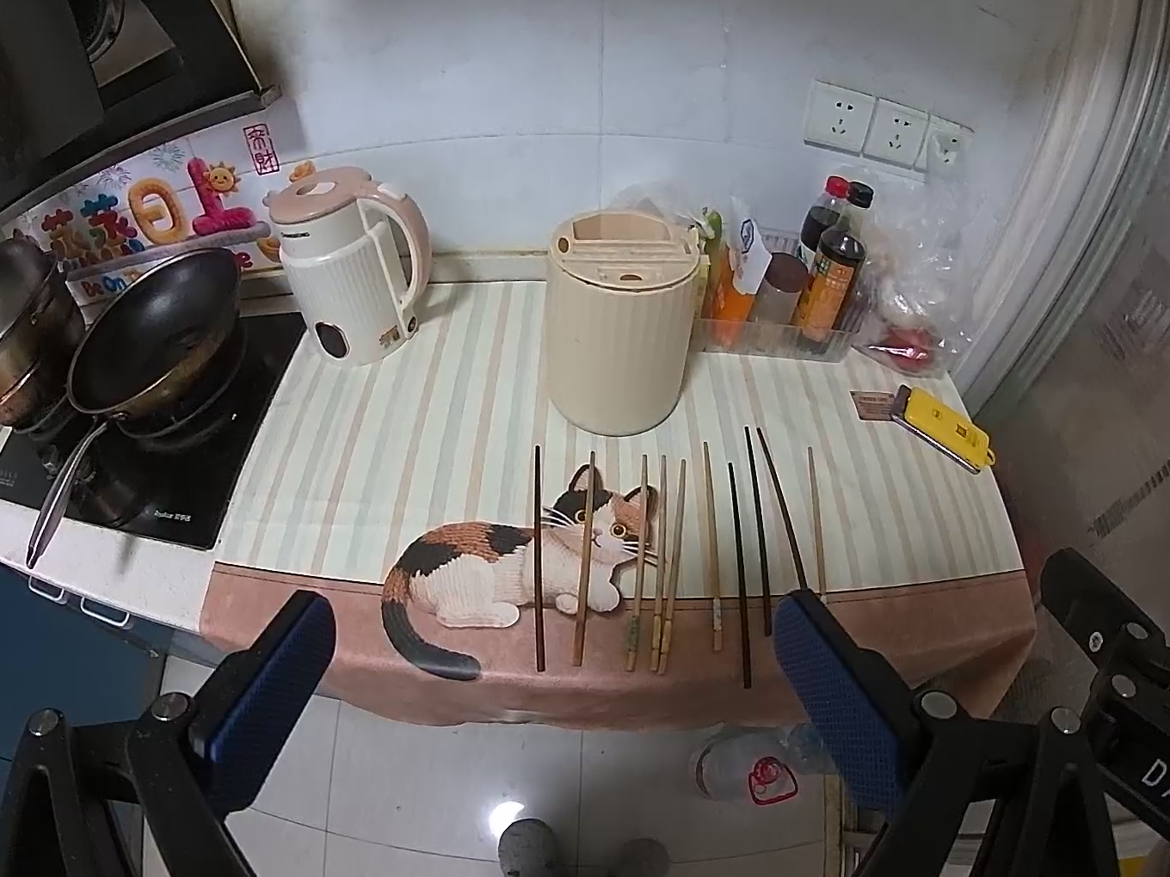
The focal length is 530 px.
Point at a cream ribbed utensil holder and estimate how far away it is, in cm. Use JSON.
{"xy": [623, 333], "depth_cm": 46.2}
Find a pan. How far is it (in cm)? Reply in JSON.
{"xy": [154, 333], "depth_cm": 62.1}
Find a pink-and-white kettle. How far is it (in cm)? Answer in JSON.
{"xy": [356, 268], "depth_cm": 56.2}
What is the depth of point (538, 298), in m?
0.730
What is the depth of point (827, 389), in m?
0.620
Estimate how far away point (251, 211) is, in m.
0.653
